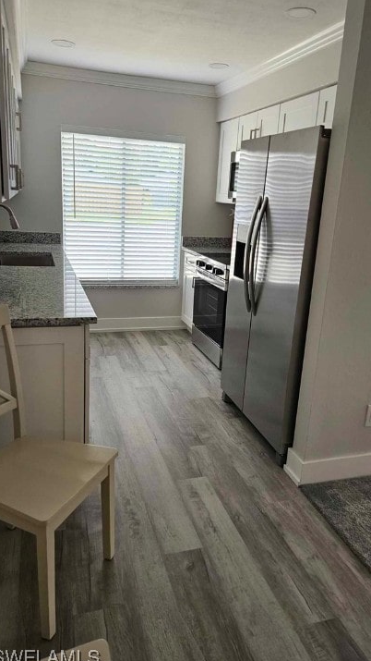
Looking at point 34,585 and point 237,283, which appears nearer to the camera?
point 34,585

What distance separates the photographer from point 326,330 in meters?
2.39

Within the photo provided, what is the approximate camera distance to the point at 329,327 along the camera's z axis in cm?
239

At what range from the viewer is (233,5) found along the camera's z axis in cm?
263

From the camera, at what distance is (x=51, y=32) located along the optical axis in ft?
11.0

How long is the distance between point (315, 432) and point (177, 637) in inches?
49.3

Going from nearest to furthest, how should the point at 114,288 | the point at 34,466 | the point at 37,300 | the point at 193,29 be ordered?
the point at 34,466 → the point at 37,300 → the point at 193,29 → the point at 114,288

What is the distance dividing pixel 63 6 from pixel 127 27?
46 centimetres

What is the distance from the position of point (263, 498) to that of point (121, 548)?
2.60 feet

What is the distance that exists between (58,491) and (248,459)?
4.95ft

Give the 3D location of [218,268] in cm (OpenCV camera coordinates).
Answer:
(28, -54, 410)

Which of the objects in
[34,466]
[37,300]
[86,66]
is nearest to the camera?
[34,466]

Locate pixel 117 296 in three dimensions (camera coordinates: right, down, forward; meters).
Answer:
(-0.74, -0.37, 5.15)

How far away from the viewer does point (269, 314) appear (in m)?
2.78

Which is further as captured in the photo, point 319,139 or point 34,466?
point 319,139

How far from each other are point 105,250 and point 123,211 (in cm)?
46

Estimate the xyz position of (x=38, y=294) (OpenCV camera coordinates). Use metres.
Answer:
(-0.73, -0.18, 2.36)

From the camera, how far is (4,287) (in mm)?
2481

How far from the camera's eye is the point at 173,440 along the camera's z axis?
2.97 meters

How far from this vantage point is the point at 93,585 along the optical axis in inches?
72.6

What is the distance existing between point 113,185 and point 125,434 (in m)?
2.89

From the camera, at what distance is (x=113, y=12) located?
2.86 metres

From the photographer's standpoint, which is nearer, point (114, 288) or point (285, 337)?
point (285, 337)
